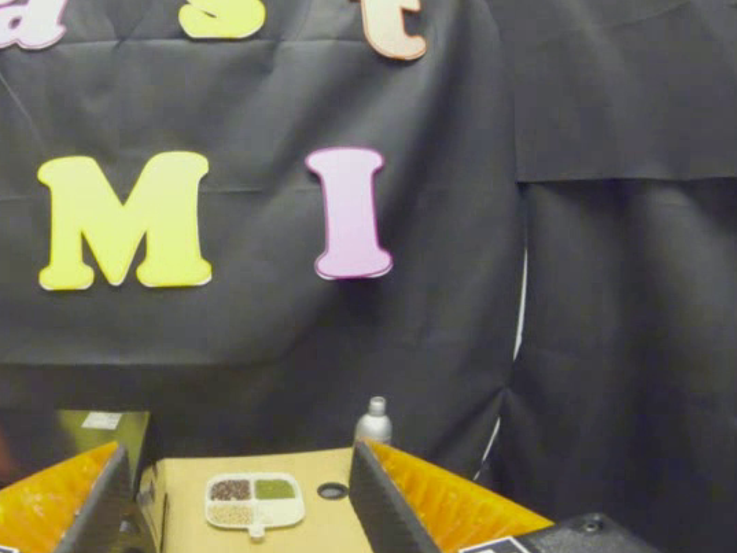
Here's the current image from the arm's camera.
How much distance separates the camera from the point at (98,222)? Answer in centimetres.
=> 70.5 cm
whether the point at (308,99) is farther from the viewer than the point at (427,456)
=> No
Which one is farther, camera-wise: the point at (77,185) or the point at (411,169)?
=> The point at (411,169)
